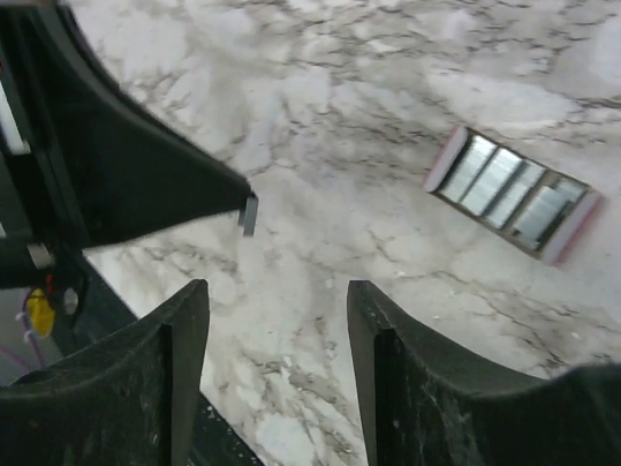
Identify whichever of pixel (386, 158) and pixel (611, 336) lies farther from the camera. Pixel (386, 158)
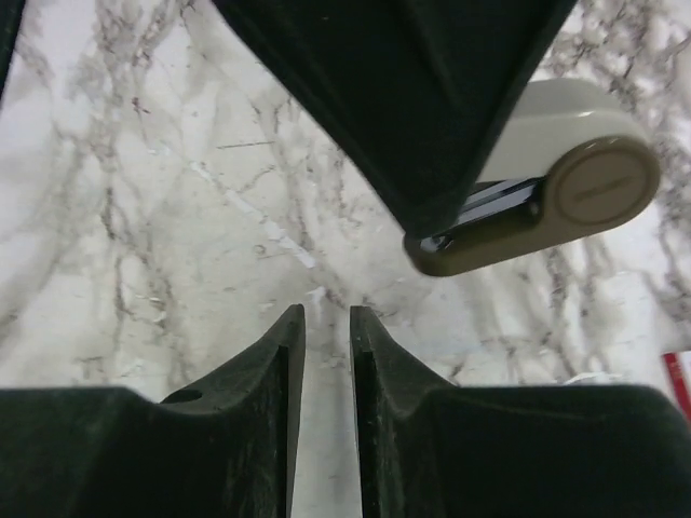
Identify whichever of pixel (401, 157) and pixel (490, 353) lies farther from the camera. Pixel (490, 353)
